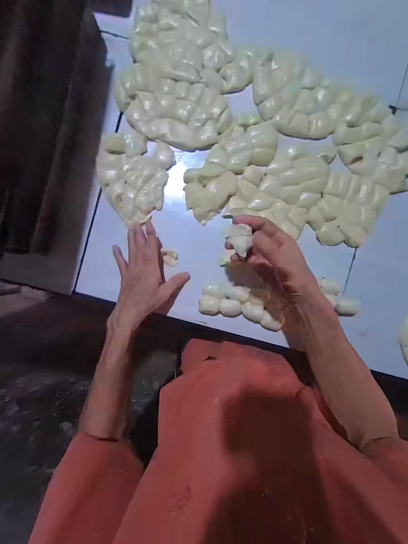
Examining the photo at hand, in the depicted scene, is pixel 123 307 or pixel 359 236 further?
pixel 359 236

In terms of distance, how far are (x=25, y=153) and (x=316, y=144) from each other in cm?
47.8

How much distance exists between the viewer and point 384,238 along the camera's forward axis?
0.513 meters

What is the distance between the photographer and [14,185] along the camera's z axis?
1.010 ft

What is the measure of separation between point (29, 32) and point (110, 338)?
1.394ft

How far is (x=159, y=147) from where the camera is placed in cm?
40.4

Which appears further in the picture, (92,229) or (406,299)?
(406,299)

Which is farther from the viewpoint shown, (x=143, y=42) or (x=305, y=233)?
(x=305, y=233)

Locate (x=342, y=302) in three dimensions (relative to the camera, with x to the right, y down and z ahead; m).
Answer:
(0.394, 0.086, 0.612)

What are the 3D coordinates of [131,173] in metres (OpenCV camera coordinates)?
(-0.135, -0.182, 0.399)

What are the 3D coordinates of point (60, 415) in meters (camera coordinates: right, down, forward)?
(-0.259, 0.258, 0.388)

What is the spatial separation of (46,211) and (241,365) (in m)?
0.431

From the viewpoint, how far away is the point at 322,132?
404mm

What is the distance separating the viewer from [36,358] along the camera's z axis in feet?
1.194

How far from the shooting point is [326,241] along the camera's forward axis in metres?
0.406

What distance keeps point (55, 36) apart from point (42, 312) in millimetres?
423

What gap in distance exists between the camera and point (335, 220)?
0.401 meters

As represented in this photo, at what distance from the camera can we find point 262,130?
1.309 feet

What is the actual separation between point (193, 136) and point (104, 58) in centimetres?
22.2

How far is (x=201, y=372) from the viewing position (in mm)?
399

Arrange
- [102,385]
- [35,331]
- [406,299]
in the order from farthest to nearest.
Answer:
[406,299] → [35,331] → [102,385]

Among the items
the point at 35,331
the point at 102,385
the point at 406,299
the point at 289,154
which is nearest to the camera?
the point at 102,385

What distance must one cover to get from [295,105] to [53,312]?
0.592 metres
